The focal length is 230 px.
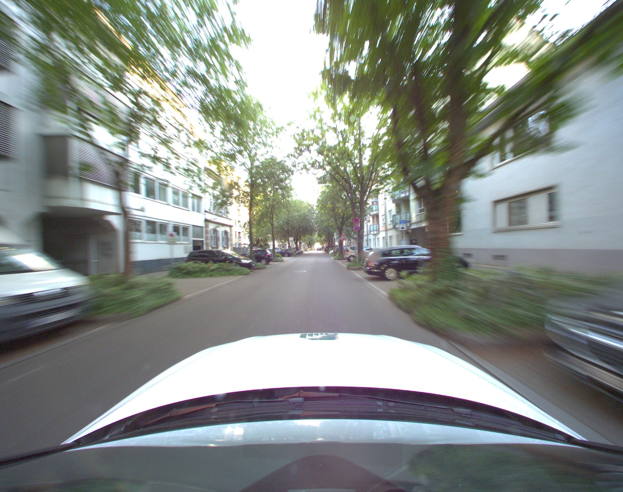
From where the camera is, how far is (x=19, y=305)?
3.64m

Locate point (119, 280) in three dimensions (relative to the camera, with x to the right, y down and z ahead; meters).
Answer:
(-6.14, 1.11, 7.28)

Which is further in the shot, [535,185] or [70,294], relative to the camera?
[535,185]

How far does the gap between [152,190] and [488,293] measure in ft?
68.8

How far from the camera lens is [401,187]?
5919 millimetres

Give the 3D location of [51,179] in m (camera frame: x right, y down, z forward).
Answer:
(-10.97, -2.67, 9.66)

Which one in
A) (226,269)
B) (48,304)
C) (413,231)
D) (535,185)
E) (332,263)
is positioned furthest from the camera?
(413,231)

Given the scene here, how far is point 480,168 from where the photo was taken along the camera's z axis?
5165 millimetres

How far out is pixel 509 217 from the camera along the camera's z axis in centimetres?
1082

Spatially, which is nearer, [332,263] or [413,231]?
[332,263]

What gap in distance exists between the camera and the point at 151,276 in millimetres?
7552

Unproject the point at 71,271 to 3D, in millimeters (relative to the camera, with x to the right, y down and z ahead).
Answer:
(-5050, 557, 4827)

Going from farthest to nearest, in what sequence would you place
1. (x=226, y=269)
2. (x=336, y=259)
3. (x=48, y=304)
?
(x=336, y=259) > (x=226, y=269) > (x=48, y=304)

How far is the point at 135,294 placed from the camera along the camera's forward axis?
5.85 m

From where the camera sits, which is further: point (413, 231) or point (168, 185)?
point (413, 231)

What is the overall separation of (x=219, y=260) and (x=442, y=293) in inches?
566

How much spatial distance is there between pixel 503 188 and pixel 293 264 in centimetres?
1484

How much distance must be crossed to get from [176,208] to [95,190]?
8037 mm

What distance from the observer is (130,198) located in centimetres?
1405

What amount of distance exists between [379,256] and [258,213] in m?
19.7

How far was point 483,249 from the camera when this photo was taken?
12.3 meters

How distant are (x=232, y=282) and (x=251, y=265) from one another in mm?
6137

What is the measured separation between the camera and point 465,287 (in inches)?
193
